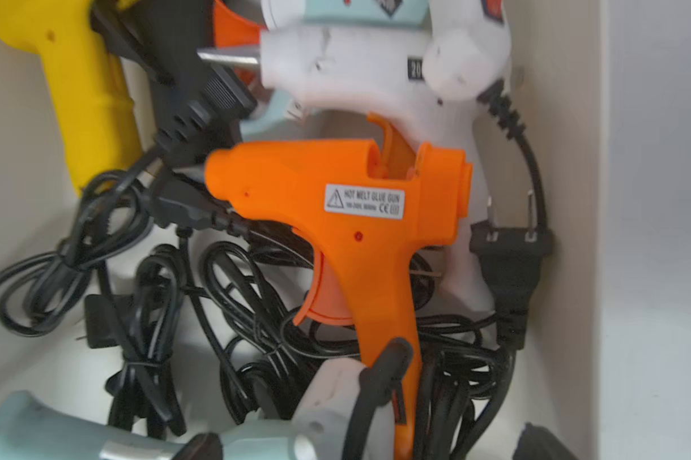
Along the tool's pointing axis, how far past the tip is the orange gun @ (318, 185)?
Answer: 6 cm
